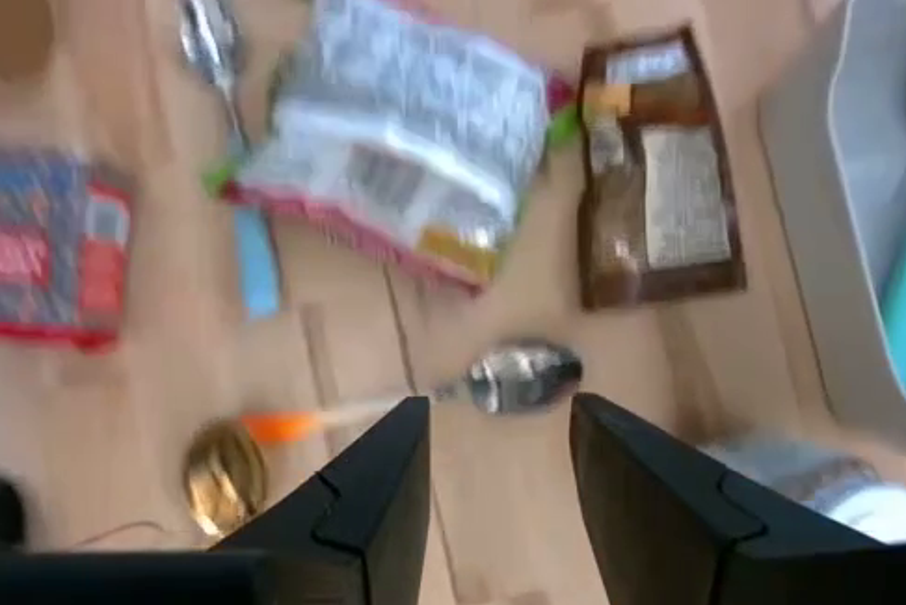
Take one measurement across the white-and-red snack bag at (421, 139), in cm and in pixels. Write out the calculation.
Physical span ≈ 10.7 cm
Endpoints: (281, 83), (530, 183)
Span in the image = √((530 - 281)² + (183 - 83)²) = 268 px
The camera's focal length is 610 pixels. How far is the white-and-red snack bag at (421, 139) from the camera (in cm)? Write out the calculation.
Distance from the camera = focal length · physical span / span in the image = 610 · 10.7 / 268 = 24.4 cm
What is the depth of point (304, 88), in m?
0.233
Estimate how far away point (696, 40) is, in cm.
28.8
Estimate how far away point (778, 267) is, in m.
0.284
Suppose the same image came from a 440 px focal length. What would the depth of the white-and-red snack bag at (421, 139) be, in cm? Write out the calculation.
Distance from the camera = focal length · physical span / span in the image = 440 · 10.7 / 268 = 17.6 cm
